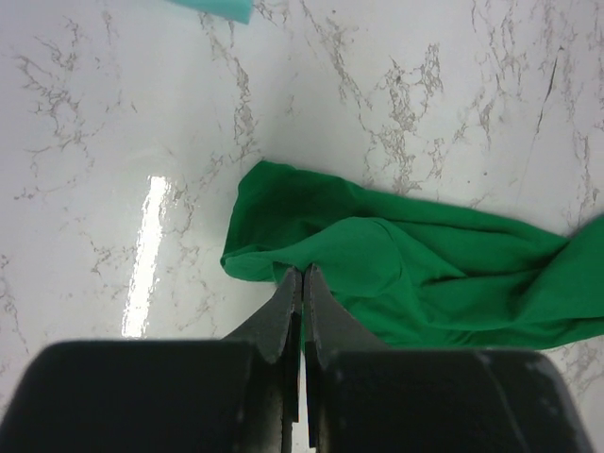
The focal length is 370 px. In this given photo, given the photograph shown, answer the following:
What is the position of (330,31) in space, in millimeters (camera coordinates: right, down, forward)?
(22, -186, 348)

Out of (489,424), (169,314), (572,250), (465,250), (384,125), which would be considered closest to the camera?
(489,424)

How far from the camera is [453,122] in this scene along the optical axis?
1.290 ft

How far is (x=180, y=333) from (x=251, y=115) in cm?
21.8

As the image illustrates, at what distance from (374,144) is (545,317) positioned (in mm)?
280

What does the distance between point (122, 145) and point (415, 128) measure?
28.3cm

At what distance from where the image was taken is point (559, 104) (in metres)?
0.422

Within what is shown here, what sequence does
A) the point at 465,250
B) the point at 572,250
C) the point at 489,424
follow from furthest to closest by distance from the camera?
the point at 572,250 → the point at 465,250 → the point at 489,424

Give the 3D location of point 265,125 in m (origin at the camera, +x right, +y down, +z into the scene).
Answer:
(-0.039, -0.096, 0.346)

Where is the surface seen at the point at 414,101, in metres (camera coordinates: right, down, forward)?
(0.111, -0.130, 0.379)

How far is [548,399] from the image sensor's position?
31mm

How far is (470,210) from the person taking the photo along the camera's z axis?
16.05 inches

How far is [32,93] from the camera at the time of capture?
0.297m

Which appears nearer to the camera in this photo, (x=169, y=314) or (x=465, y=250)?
(x=169, y=314)

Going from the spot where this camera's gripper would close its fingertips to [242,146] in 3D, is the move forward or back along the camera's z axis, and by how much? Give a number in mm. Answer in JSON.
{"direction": "forward", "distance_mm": 194}

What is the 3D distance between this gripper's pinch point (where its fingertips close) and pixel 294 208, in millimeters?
212

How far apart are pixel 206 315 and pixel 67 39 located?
0.870 ft

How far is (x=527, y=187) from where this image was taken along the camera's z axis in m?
0.428

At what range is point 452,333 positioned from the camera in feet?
1.403

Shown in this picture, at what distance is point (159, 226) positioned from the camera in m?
0.336

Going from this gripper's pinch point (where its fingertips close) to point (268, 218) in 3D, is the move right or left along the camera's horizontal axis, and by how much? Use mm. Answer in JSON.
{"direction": "left", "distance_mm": 35}

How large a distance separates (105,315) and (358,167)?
27.8cm

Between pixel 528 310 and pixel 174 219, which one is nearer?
pixel 174 219

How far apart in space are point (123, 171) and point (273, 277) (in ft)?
0.537

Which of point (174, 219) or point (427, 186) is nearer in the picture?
point (174, 219)

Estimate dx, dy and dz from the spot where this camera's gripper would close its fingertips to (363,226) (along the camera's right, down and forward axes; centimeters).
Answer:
(5.6, -2.0, 20.4)

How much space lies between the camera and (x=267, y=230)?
350 mm
